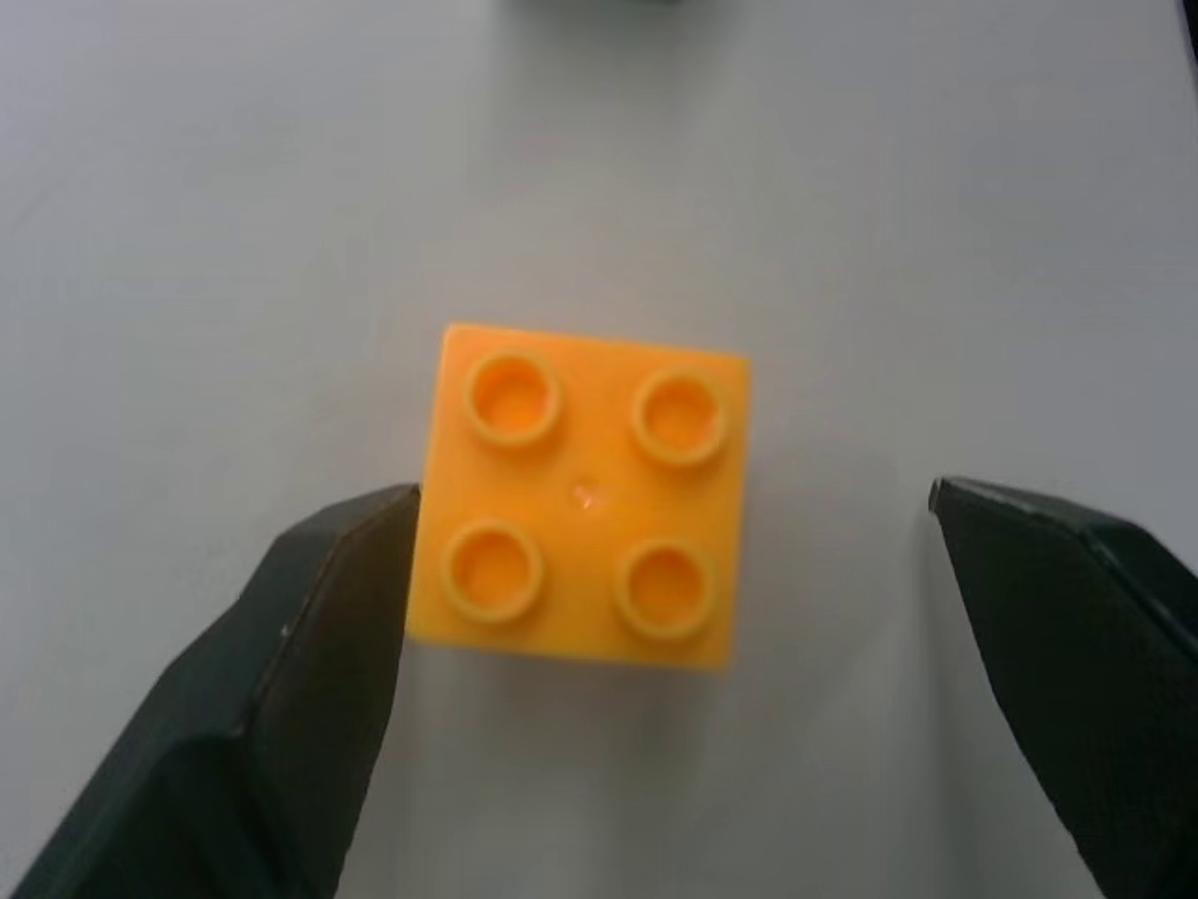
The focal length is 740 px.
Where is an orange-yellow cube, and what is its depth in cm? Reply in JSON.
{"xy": [581, 532], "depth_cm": 7.9}
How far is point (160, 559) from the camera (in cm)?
10.7
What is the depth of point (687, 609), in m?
0.079
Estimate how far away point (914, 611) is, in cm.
10.5
